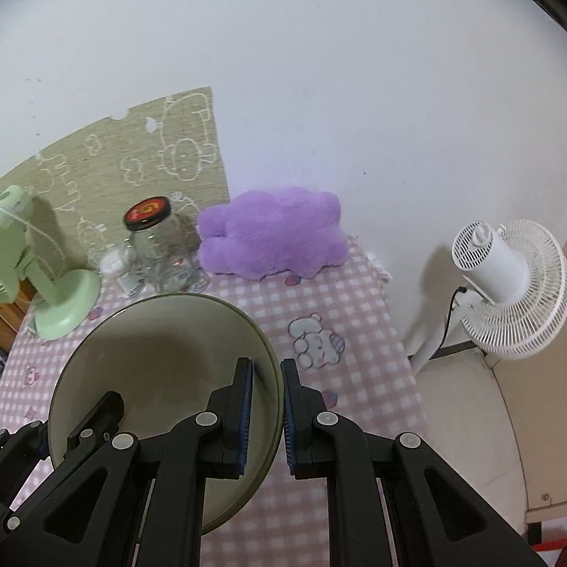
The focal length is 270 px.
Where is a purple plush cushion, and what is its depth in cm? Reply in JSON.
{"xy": [252, 237], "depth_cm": 36.8}
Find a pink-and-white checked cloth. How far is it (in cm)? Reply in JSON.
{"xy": [337, 312], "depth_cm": 35.6}
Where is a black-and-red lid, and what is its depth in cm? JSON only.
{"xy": [151, 211], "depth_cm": 32.1}
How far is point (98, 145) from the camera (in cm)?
31.0
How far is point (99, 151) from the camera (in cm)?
31.8
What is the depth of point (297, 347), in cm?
32.7
